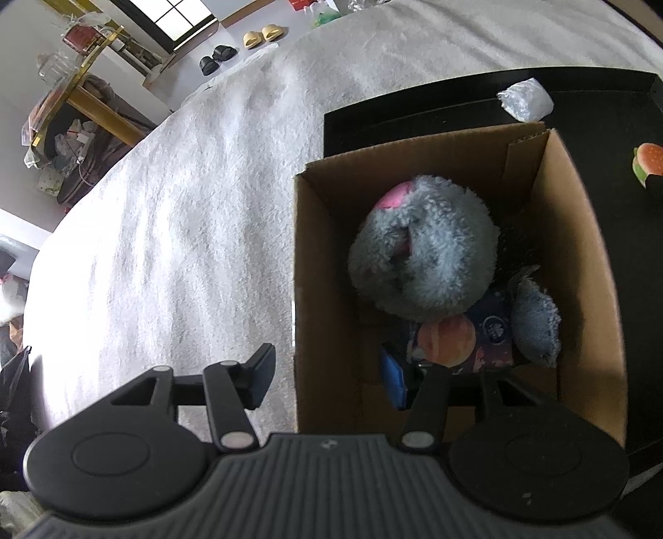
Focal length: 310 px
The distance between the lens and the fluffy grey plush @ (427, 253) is 5.4 inches.
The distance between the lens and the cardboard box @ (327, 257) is 7.3 inches.
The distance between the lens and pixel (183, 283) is 13.3 inches.
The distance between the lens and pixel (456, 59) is 10.9 inches.
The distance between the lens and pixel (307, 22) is 49.2 inches.
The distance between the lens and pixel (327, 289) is 7.0 inches.
